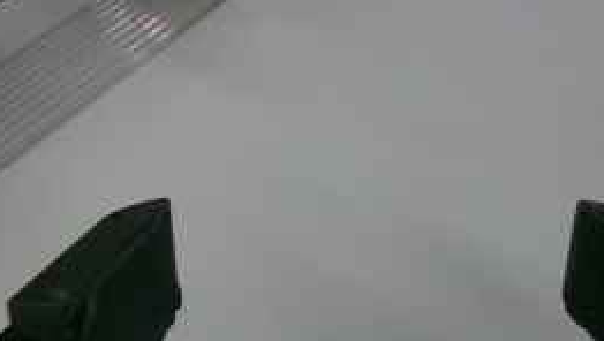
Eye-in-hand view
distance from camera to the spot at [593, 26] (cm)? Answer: 25.7 cm
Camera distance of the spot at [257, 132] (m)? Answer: 0.256 m
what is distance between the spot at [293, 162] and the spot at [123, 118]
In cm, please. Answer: 10.8 cm
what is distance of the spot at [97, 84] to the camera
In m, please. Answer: 0.308 m
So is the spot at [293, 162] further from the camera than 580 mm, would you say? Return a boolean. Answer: False
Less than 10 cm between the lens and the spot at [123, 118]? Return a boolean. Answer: False
